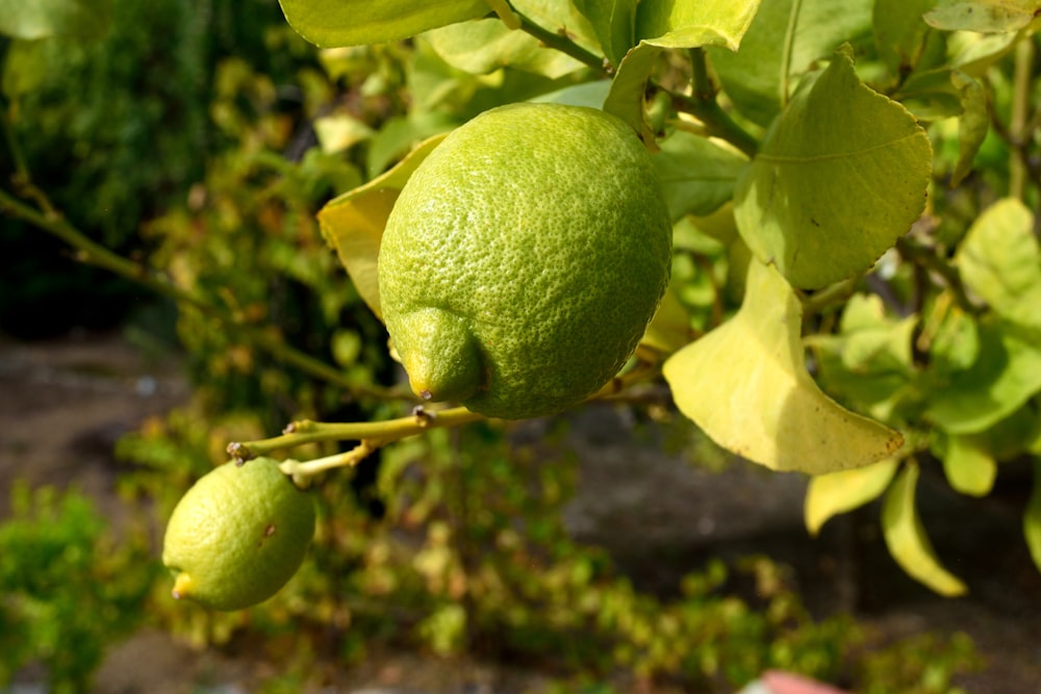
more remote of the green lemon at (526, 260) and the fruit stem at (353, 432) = the fruit stem
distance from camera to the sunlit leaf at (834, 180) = 353mm
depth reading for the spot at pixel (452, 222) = 320mm
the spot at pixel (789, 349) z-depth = 374mm
